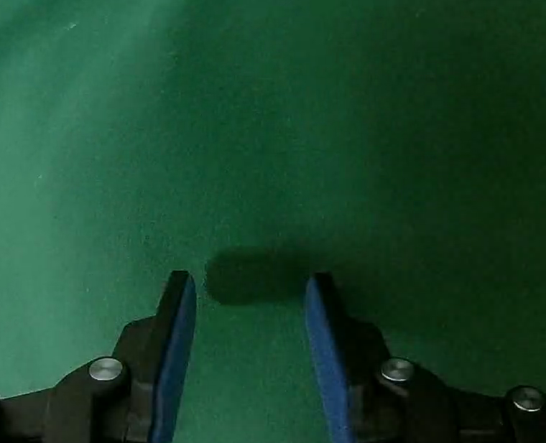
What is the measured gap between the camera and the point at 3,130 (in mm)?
162

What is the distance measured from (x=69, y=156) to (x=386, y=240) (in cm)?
11.3

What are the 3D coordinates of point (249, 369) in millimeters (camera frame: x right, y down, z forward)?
(-7, 49, 139)

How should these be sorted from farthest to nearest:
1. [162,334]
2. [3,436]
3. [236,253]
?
1. [236,253]
2. [162,334]
3. [3,436]

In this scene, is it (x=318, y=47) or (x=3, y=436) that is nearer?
(x=3, y=436)

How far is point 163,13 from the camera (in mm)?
126

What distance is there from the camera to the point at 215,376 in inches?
5.65

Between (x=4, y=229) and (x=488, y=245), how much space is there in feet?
0.61

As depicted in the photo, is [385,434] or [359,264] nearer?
[385,434]

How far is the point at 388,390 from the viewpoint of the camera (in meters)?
0.08

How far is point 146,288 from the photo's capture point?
145 millimetres

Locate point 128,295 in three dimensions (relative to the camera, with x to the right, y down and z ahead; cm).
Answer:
(-5.0, 2.7, 14.8)

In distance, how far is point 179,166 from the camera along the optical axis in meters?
0.13

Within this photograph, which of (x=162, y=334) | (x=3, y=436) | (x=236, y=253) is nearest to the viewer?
(x=3, y=436)

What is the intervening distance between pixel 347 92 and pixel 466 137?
3.5cm

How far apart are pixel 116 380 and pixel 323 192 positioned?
0.07 meters

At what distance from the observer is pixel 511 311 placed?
0.357ft

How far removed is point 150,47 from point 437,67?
8.7 cm

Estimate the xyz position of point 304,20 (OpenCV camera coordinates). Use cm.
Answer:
(0.9, -5.6, 11.5)

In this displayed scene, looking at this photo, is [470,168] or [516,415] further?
[470,168]

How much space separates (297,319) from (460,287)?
1.92 inches

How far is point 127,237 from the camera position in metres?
0.14

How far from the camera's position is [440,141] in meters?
0.11
